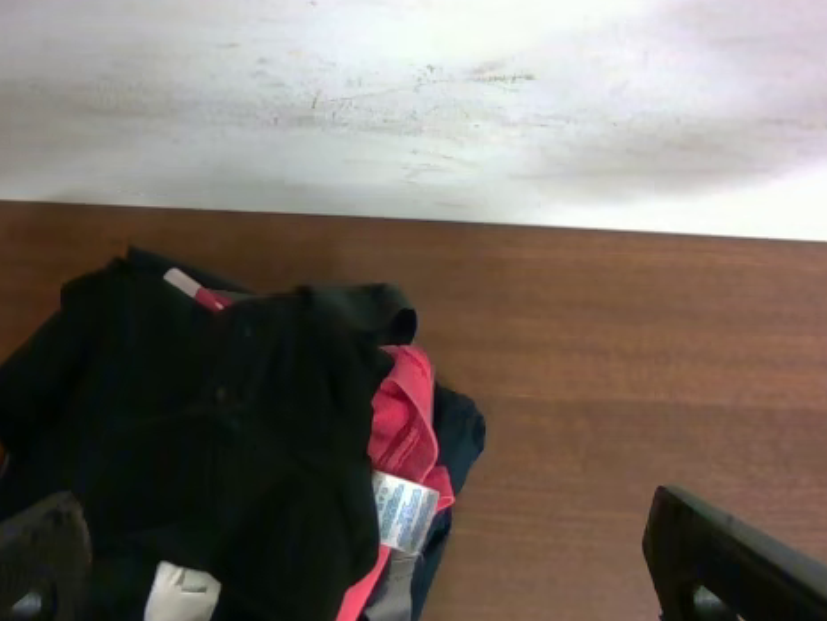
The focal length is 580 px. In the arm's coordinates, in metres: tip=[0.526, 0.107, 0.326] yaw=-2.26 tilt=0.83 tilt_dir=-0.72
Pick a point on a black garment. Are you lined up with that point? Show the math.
Black garment: pixel (169, 410)
Spot straight below the gripper: (354, 535)
Gap right in the picture ≈ -0.093 m
Gap up in the picture ≈ 0.057 m
Picture right, in the arm's axes = (cos(yaw), sin(yaw)) = (cos(-2.26), sin(-2.26)) = (-0.636, -0.772)
Picture up, in the arm's axes = (-sin(yaw), cos(yaw)) = (0.772, -0.636)
Move = gap right × picture right + gap up × picture up = -0.093 × (-0.636, -0.772) + 0.057 × (0.772, -0.636) = (0.103, 0.036) m
Target = tip + move = (0.526, 0.107) + (0.103, 0.036) = (0.629, 0.143) m
Length of the move = √(0.103² + 0.036²) = 0.109 m
Lined up (within 0.02 m)? 0.109 ≥ 0.02, so no
